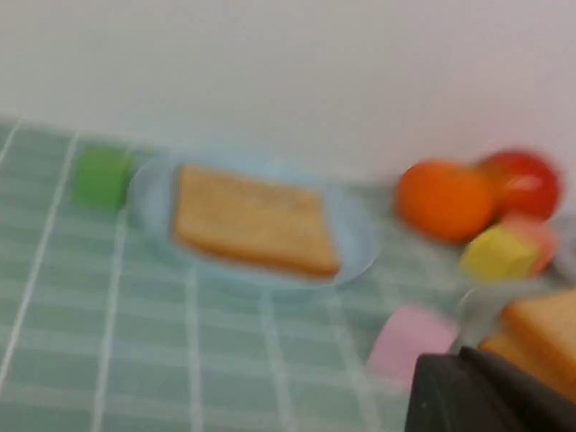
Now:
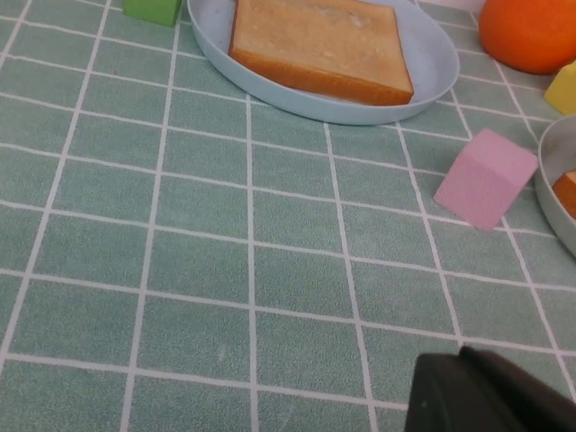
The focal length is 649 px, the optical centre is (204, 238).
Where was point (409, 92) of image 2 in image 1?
[336, 267]
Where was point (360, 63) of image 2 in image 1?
[289, 242]
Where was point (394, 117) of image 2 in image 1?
[322, 292]
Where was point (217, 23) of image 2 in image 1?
[158, 208]
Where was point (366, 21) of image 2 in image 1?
[293, 203]
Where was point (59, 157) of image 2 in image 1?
[5, 344]
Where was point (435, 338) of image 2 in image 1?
out of view
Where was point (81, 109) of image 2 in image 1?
[28, 295]
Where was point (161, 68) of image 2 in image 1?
[107, 251]
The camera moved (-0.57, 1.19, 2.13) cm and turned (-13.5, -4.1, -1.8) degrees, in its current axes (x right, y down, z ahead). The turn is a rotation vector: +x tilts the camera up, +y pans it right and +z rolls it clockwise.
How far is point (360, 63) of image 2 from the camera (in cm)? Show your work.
Match in image 1: (289, 242)
Lens distortion: small
Corrected for the turn = (289, 242) rotated by (13.5, 4.1, 1.8) degrees = (342, 89)
Shift in y = 89 - 63 = 26 px
Pixels from centre = 89 - 238 = -149 px
Depth = (focal length * move down - pixels from centre * move ahead) / shift = (649 * 1.19 - (-149) * 2.13) / 26 = (772.31 - (-317.37)) / 26 = 1089.68 / 26 = 41.9 cm
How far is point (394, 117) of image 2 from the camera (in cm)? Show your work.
Match in image 1: (322, 292)
Lens distortion: small
Corrected for the turn = (322, 292) rotated by (13.5, 4.1, 1.8) degrees = (373, 142)
Shift in y = 142 - 117 = 25 px
Pixels from centre = 142 - 238 = -96 px
Depth = (focal length * move down - pixels from centre * move ahead) / shift = (649 * 1.19 - (-96) * 2.13) / 25 = (772.31 - (-204.48)) / 25 = 976.79 / 25 = 39.1 cm
